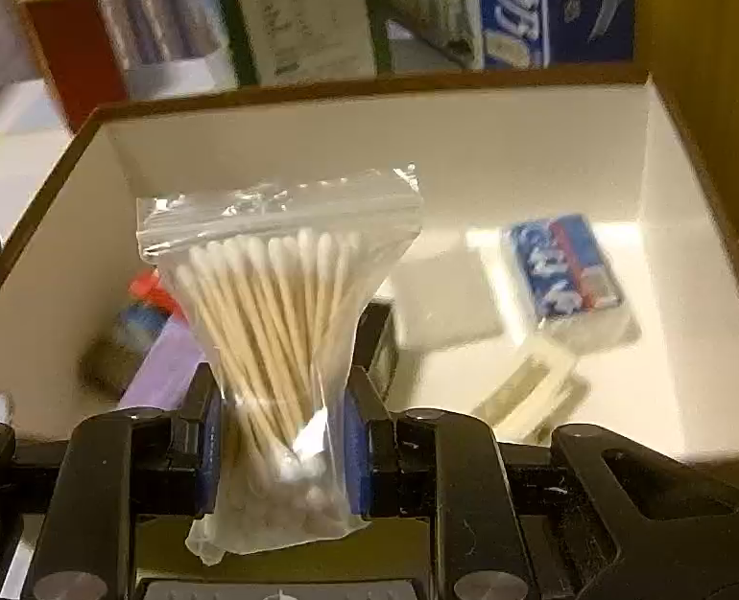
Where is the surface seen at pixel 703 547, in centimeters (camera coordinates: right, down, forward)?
(3.5, 2.6, 6.6)

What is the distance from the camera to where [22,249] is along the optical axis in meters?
0.344

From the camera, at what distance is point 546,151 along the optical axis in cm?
41.6

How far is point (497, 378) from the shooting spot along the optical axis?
15.26 inches

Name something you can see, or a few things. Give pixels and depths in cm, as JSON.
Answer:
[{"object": "box", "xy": [656, 162], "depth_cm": 38.7}]

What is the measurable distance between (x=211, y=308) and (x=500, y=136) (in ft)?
0.988

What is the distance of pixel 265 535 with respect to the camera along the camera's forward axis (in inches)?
5.01

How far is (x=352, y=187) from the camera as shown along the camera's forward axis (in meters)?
0.167

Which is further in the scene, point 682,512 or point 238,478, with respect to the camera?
point 238,478

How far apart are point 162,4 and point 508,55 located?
1184 mm

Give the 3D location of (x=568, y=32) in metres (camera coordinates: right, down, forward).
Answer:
(0.149, -0.190, 0.485)

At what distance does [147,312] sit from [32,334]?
0.078 meters

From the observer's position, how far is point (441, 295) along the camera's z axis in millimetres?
433

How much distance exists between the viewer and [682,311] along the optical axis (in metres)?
0.350

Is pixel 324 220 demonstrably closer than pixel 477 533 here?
No

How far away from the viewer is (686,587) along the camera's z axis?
60 mm

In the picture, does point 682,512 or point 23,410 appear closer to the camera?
point 682,512

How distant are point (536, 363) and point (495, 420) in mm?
42
